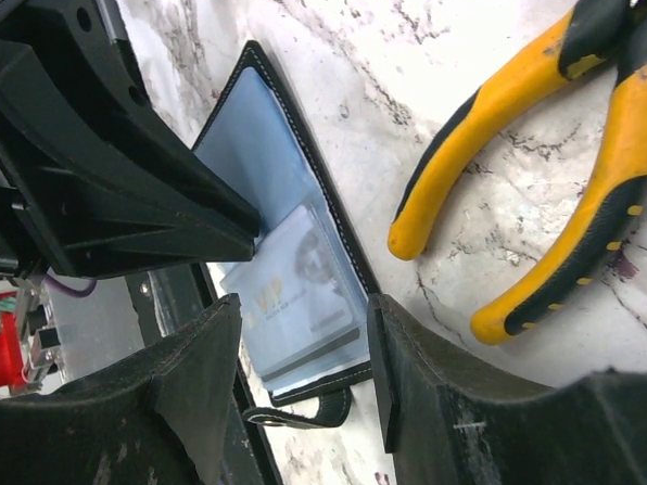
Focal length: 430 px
In terms of distance to the camera, between the spot at pixel column 618, row 64 and the spot at pixel column 320, row 160 the larger belongs to the spot at pixel column 320, row 160.
The Euclidean distance from the spot at pixel column 476, row 205 to the yellow-handled pliers near column 598, row 211 measures 4 centimetres.
The straight-line distance between the spot at pixel column 320, row 160 and the spot at pixel column 254, row 379 is 14 centimetres.
The distance of the spot at pixel column 199, row 66 from the spot at pixel column 618, row 64 is about 22 centimetres.
In this image, the depth of the yellow-handled pliers near column 598, row 211 is roughly 10 centimetres.
